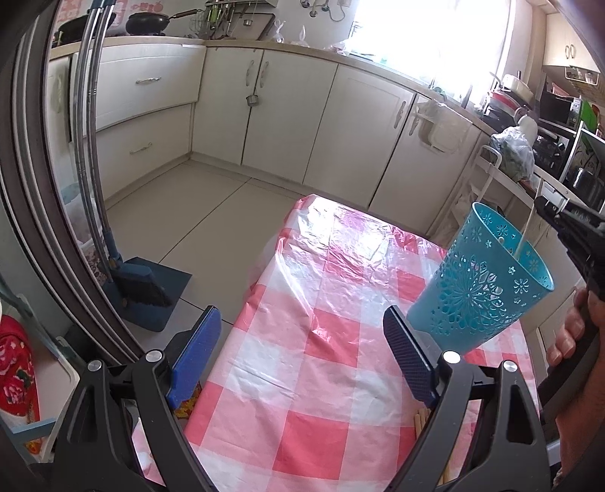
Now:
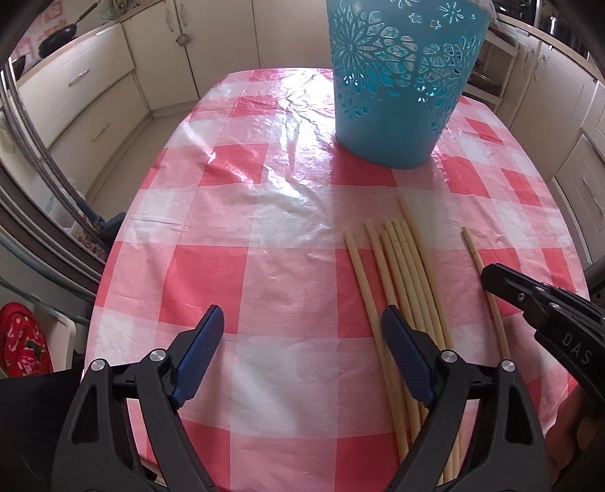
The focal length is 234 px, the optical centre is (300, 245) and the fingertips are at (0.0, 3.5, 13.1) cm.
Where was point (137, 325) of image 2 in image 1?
[247, 470]
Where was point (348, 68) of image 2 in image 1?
[454, 307]
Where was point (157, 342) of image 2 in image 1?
[271, 485]
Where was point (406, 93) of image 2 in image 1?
[479, 334]
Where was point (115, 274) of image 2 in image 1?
[216, 419]
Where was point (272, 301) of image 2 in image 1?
[363, 460]
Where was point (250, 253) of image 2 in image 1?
[350, 427]
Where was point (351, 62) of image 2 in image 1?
[459, 306]
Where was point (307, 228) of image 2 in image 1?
[387, 412]
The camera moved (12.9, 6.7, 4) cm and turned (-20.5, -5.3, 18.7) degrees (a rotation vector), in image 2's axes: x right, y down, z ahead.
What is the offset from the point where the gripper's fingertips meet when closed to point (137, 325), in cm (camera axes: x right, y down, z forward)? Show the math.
Match in image 1: (247, 470)
Lens distortion: too large to triangulate
Depth by eye ≈ 11.9 cm
Right of the camera ≈ -10.8 cm
Down from the camera ≈ 5.2 cm
From the fingertips = (right, down, depth) - fingertips = (-10.8, 5.2, 11.9) - (0.0, 3.5, 13.1) = (-10.8, 1.7, -1.2) cm
Between the fingers? no
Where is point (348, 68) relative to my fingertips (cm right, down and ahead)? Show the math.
Match in image 1: (454, 307)
Lens distortion: too large to triangulate
Depth by eye ≈ 12.8 cm
Right of the camera ≈ 3.4 cm
Down from the camera ≈ -12.6 cm
From the fingertips = (right, down, depth) - fingertips = (3.4, -12.6, 12.8) - (0.0, 3.5, 13.1) = (3.4, -16.1, -0.3) cm
Between the fingers? no
